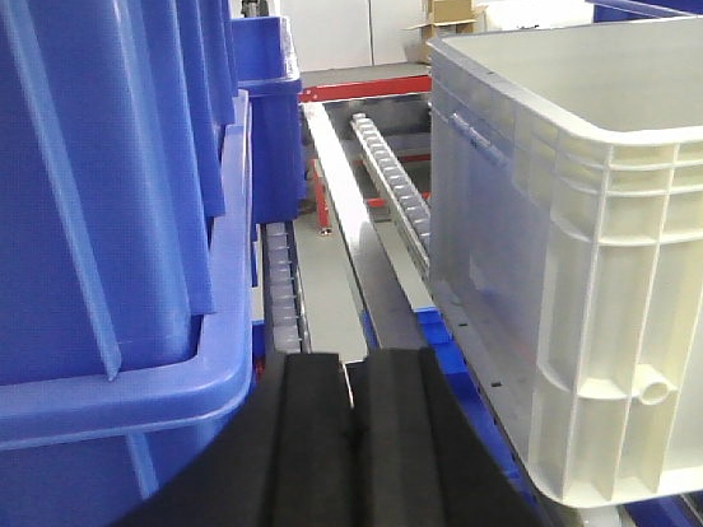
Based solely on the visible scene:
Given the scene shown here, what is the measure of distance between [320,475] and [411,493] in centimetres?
1.3

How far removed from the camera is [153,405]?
0.689 ft

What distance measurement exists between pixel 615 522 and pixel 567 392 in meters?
0.10

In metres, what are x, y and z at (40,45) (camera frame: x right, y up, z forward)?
(-0.085, 0.060, 0.170)

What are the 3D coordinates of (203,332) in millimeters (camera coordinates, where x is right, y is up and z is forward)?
(-55, -26, 236)

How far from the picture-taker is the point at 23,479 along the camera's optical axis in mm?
232

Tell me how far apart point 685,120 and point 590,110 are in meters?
0.09

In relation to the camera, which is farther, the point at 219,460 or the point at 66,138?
the point at 66,138

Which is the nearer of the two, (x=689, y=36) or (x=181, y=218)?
(x=181, y=218)

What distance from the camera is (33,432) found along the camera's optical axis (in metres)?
0.21

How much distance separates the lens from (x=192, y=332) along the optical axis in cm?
24.2

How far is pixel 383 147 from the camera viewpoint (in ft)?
3.13

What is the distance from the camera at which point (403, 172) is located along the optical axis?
0.87m

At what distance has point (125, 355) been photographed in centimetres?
22.0

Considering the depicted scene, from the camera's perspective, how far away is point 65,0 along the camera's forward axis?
0.17 m

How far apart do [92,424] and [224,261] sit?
9.7 centimetres

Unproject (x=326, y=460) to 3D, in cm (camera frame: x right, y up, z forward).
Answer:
(-0.3, -2.7, 8.8)

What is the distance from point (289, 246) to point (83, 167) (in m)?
0.49

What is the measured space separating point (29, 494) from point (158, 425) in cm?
6.6

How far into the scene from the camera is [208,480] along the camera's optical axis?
0.08 m

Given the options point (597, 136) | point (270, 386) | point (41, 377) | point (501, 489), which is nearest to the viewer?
point (501, 489)

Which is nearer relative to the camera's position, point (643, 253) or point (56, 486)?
point (56, 486)

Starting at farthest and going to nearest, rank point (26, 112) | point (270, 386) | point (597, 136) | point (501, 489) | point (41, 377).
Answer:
point (597, 136) → point (41, 377) → point (26, 112) → point (270, 386) → point (501, 489)
